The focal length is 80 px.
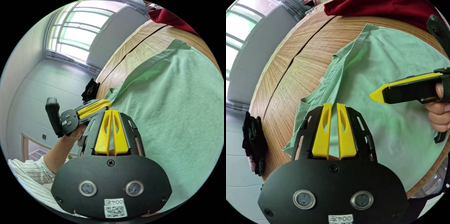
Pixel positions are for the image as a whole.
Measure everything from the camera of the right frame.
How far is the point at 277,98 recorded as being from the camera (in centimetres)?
40.9

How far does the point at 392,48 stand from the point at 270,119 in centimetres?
73.7

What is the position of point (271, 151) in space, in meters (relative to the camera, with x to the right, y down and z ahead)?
(-0.451, 0.281, 0.392)

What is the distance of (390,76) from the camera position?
183 mm

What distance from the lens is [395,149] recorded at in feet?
0.52

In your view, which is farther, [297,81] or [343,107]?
[297,81]

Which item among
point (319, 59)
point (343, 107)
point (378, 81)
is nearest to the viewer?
point (343, 107)

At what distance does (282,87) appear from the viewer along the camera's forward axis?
1.335 feet

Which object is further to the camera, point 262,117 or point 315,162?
point 262,117

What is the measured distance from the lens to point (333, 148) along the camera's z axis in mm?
219

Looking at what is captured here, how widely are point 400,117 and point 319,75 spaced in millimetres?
305

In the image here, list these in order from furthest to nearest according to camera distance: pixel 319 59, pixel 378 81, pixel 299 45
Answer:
1. pixel 299 45
2. pixel 319 59
3. pixel 378 81

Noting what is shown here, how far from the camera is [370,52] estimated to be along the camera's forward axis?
0.696ft

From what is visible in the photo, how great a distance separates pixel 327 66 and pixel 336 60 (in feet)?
0.14

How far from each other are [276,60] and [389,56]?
1.05 meters

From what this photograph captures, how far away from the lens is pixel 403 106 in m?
0.16

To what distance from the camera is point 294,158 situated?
57 mm

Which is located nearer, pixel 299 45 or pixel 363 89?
pixel 363 89

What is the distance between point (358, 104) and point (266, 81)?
3.110 feet

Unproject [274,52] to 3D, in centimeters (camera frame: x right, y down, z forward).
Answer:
(-102.2, -95.5, 80.0)

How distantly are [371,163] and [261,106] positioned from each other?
2.972 feet

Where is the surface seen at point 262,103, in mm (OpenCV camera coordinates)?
(-730, -74, 559)

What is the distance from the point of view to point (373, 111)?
194 mm
